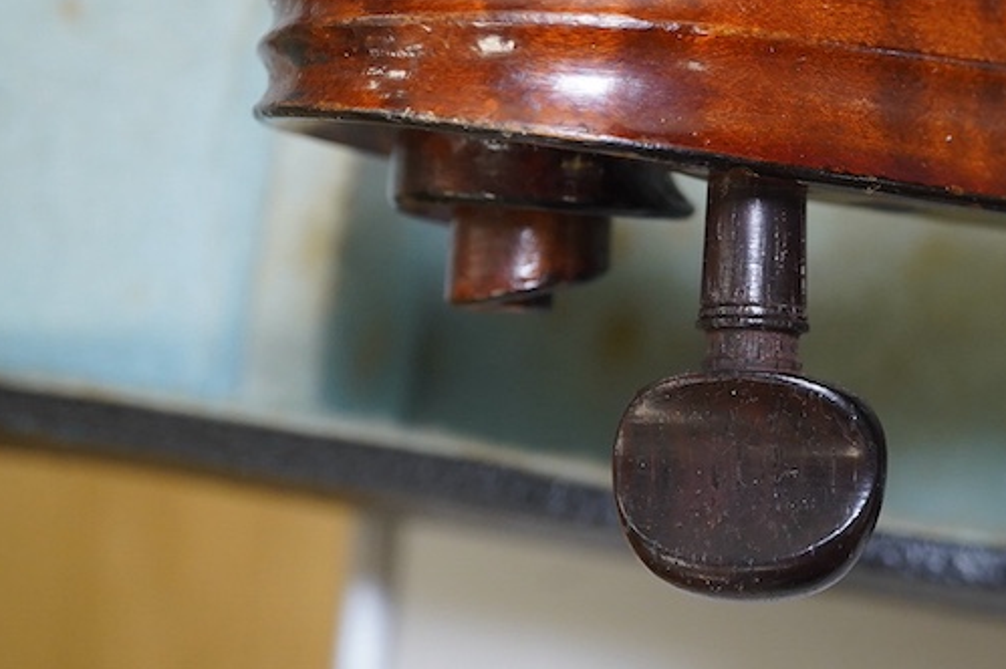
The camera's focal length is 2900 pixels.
measured distance point (x=750, y=347) to the peg head at (x=748, y=482) (cm)	1.2
the peg head at (x=748, y=482) depth estimate (cm)	24.8
point (x=662, y=526) depth (from camera) (cm)	24.9
point (x=750, y=347) depth estimate (cm)	25.4
point (x=323, y=41) depth value (cm)	25.3
camera-to-point (x=831, y=41) distance (cm)	25.4
line length point (x=831, y=41) to point (x=323, y=41) (cm)	4.4
